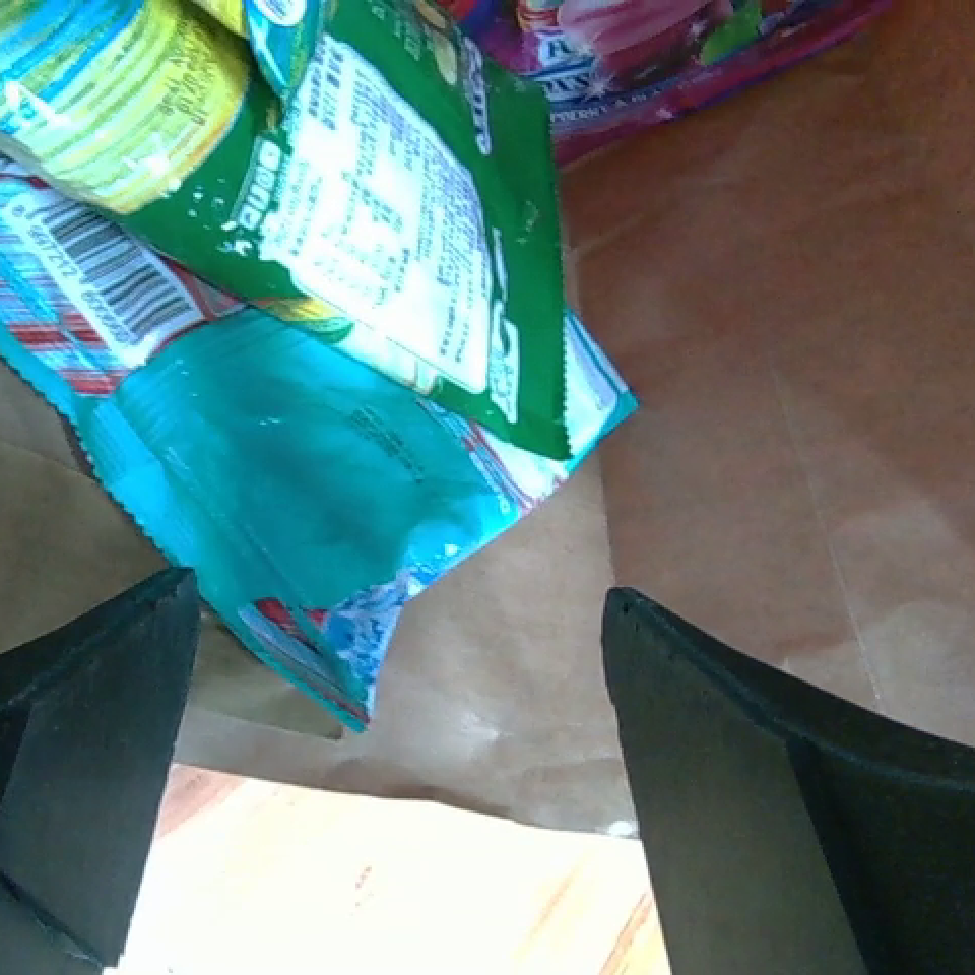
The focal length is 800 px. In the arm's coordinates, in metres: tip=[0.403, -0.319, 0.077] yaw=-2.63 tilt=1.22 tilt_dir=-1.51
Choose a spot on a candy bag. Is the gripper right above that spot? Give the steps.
Candy bag: at (620, 66)
Going straight down, the gripper lands at: (294, 592)
Gap right in the picture ≈ 0.118 m
Gap up in the picture ≈ 0.179 m
Picture right, in the arm's axes = (cos(yaw), sin(yaw)) = (cos(-2.63), sin(-2.63)) = (-0.872, -0.490)
Picture up, in the arm's axes = (-sin(yaw), cos(yaw)) = (0.490, -0.872)
Move = gap right · picture right + gap up · picture up = 0.118 · (-0.872, -0.490) + 0.179 · (0.490, -0.872) = (-0.015, -0.214) m
Goal = tip + move = (0.403, -0.319) + (-0.015, -0.214) = (0.388, -0.533) m
Distance to move = √((-0.015)² + (-0.214)²) = 0.215 m
Lined up (within 0.02 m)? 0.215 ≥ 0.02, so no
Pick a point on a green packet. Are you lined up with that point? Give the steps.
Green packet: at (376, 204)
Going straight down, the gripper lands at: (294, 592)
Gap right in the picture ≈ 0.001 m
Gap up in the picture ≈ 0.081 m
Picture right, in the arm's axes = (cos(yaw), sin(yaw)) = (cos(-2.63), sin(-2.63)) = (-0.872, -0.490)
Picture up, in the arm's axes = (-sin(yaw), cos(yaw)) = (0.490, -0.872)
Move = gap right · picture right + gap up · picture up = 0.001 · (-0.872, -0.490) + 0.081 · (0.490, -0.872) = (0.039, -0.071) m
Goal = tip + move = (0.403, -0.319) + (0.039, -0.071) = (0.442, -0.390) m
Distance to move = √(0.039² + (-0.071)²) = 0.081 m
Lined up (within 0.02 m)? 0.081 ≥ 0.02, so no
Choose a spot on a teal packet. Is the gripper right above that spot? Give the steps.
Teal packet: at (321, 498)
Going straight down, the gripper lands at: (294, 592)
Gap right in the picture ≈ 0.005 m
Gap up in the picture ≈ 0.020 m
Picture right, in the arm's axes = (cos(yaw), sin(yaw)) = (cos(-2.63), sin(-2.63)) = (-0.872, -0.490)
Picture up, in the arm's axes = (-sin(yaw), cos(yaw)) = (0.490, -0.872)
Move = gap right · picture right + gap up · picture up = 0.005 · (-0.872, -0.490) + 0.020 · (0.490, -0.872) = (0.005, -0.020) m
Goal = tip + move = (0.403, -0.319) + (0.005, -0.020) = (0.408, -0.339) m
Distance to move = √(0.005² + (-0.020)²) = 0.021 m
Lined up (within 0.02 m)? 0.021 ≥ 0.02, so no
